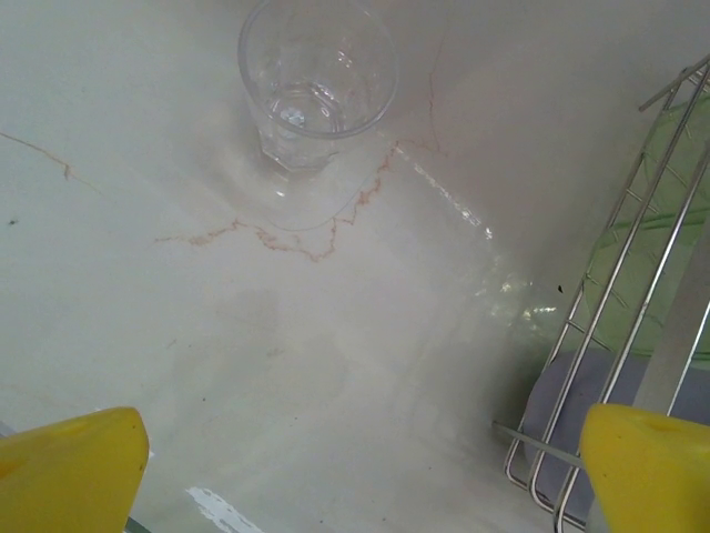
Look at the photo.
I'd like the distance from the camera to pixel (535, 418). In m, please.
roughly 0.209 meters

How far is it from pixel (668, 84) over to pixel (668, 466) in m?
roughly 0.326 meters

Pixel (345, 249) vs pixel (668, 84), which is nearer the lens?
pixel (345, 249)

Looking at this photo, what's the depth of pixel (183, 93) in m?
roughly 0.225 meters

